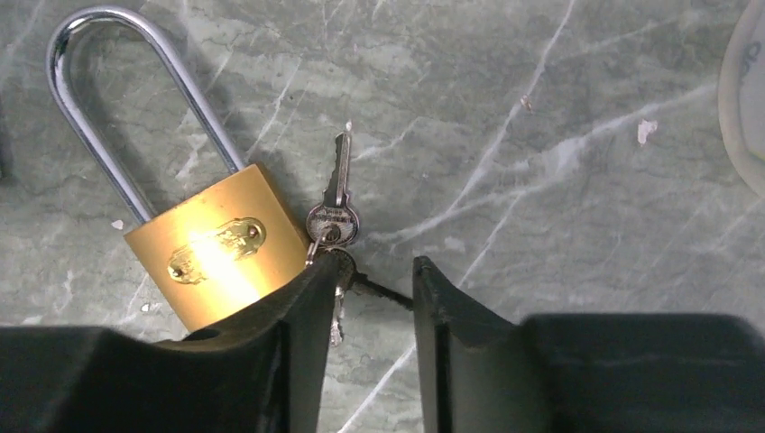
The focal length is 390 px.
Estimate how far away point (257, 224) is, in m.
0.14
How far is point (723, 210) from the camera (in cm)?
16.0
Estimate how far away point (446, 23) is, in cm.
14.1
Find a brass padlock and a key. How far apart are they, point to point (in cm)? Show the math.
Brass padlock: at (221, 248), depth ≈ 13.8 cm
Key: at (333, 216), depth ≈ 15.3 cm
Gap across the image ≈ 3.9 cm
Depth gap = 15.3 − 13.8 = 1.5 cm
Straight-line distance = √(gap across the image² + depth gap²) = √(3.9² + 1.5²) = 4.2 cm
